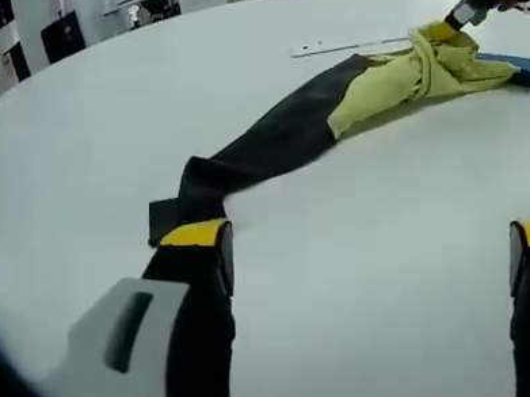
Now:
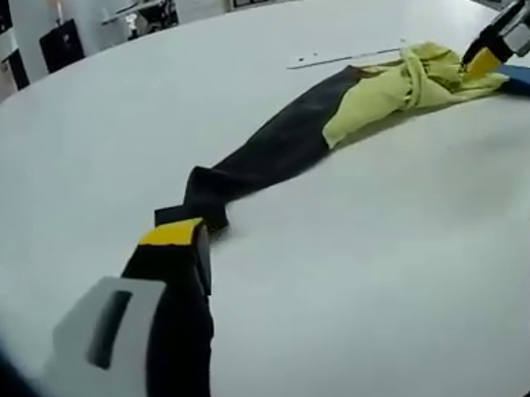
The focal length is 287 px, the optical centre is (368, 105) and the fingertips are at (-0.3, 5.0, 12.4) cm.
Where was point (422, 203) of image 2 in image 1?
[431, 198]
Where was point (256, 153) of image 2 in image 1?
[257, 143]
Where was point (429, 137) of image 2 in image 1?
[436, 128]
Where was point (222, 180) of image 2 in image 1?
[220, 171]
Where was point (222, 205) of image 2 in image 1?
[220, 197]
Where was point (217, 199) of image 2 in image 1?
[214, 191]
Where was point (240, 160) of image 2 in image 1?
[240, 150]
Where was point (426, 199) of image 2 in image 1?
[436, 193]
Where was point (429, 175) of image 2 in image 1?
[438, 168]
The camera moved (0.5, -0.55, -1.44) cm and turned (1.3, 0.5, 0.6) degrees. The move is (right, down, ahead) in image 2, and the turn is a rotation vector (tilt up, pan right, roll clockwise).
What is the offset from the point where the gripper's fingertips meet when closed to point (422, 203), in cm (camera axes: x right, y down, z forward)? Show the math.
Match in image 1: (431, 198)
Lens distortion: small
With the camera's turn undone = (431, 198) rotated by (-1.3, -0.5, -0.6) degrees = (430, 204)
Shift in x = 430 − 422 = 8 px, too small to triangulate
Depth ≈ 27.1 cm
Right of the camera ≈ 5.4 cm
Down from the camera ≈ 9.8 cm
Offset = (right, down, depth) − fingertips = (5.4, 9.8, 27.1) − (-0.3, 5.0, 12.4) = (5.7, 4.8, 14.7) cm
Between the fingers? no
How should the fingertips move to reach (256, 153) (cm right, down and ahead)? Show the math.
Match in image 1: (257, 143)
Lens distortion: small
With the camera's turn undone = (257, 143) rotated by (-1.3, -0.5, -0.6) degrees = (254, 151)
Shift in x = 254 − 256 = -2 px, too small to triangulate
Depth ≈ 31.2 cm
Right of the camera ≈ -12.9 cm
Down from the camera ≈ 5.6 cm
Offset = (right, down, depth) − fingertips = (-12.9, 5.6, 31.2) − (-0.3, 5.0, 12.4) = (-12.6, 0.6, 18.8) cm
Between the fingers? no
